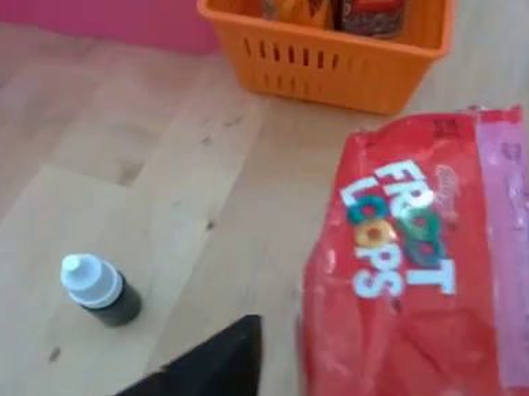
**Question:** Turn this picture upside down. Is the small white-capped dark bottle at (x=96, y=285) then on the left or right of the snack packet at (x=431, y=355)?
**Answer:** Right.

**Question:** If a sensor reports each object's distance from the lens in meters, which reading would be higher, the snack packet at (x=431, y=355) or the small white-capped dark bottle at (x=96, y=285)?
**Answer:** The small white-capped dark bottle.

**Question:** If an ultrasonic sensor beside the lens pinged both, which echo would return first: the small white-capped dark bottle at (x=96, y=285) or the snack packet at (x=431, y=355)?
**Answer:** The snack packet.

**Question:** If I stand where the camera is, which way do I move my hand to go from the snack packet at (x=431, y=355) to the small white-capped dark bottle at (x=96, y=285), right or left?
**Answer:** Left.

